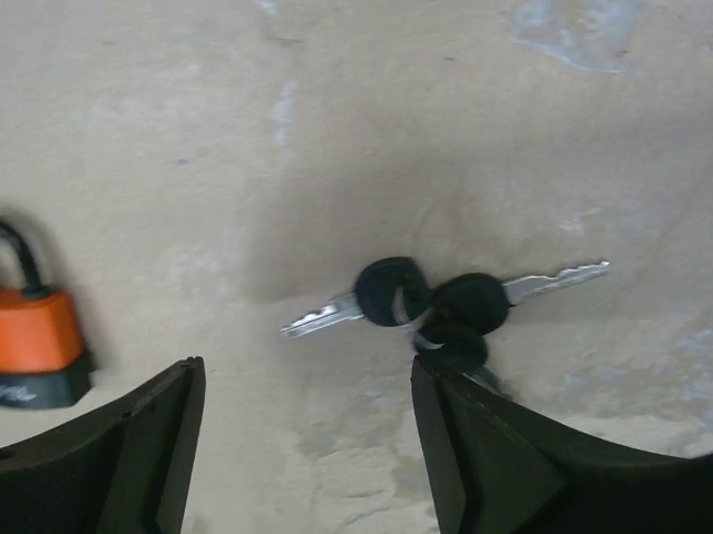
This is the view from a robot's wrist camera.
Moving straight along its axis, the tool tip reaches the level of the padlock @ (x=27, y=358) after 0.6 inches.
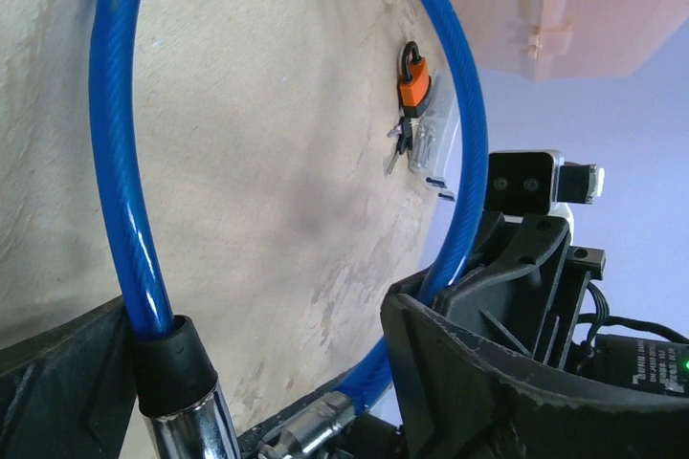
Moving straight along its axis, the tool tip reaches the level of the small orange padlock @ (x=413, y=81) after 11.4 inches.
